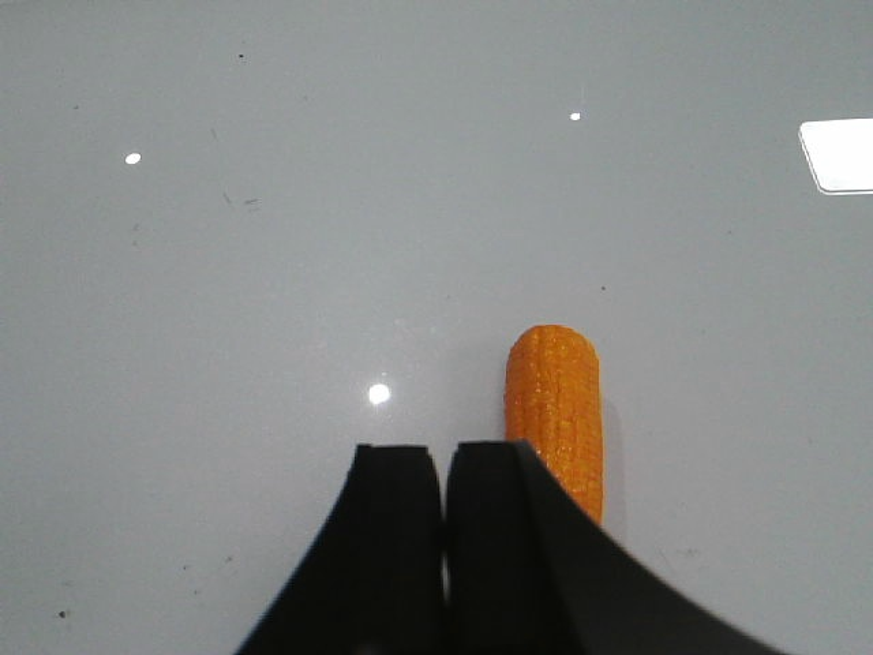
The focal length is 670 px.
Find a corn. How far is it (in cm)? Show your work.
Location: (553, 367)
Edge pixels: (506, 426), (600, 423)
Size in the image = √((600 - 506)² + (426 - 423)²) = 94 px
True size ≈ 4.6 cm
Depth = focal length × true size / size in the image = 670 × 4.6 / 94 = 32.8 cm
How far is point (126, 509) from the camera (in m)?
0.377
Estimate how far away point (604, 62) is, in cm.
56.8
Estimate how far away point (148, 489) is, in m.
0.383
